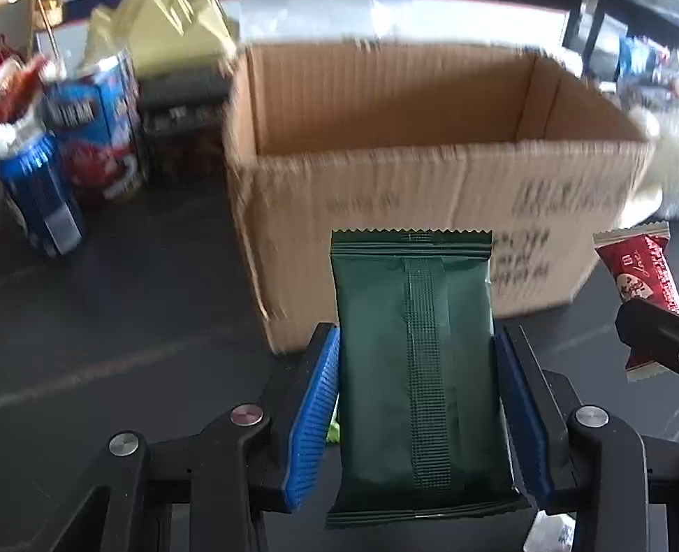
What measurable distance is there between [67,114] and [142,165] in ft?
0.334

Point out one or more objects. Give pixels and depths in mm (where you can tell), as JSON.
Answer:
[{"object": "red packet", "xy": [640, 277], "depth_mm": 141}, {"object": "open cardboard box", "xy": [423, 142]}, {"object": "dark green snack packet", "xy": [419, 367], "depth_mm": 117}]

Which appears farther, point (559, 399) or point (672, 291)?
point (672, 291)

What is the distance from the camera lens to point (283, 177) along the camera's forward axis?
0.566 feet

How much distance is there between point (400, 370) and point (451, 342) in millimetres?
17

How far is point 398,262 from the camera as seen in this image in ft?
0.429

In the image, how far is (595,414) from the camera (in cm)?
7.3

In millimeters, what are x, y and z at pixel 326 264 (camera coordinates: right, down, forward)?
(-7, -6, 219)

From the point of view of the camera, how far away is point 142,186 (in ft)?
1.324

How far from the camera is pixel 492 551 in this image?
0.632 feet

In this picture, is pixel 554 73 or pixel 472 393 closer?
pixel 472 393

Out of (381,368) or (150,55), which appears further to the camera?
(150,55)

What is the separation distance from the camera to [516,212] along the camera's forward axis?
0.684ft

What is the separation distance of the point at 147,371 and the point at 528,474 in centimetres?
26.3

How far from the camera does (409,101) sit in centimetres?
30.7

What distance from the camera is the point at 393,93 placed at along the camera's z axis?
0.985 ft

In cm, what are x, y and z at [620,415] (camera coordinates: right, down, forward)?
(18.6, 10.3, 23.8)

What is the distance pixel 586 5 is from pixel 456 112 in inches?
58.51
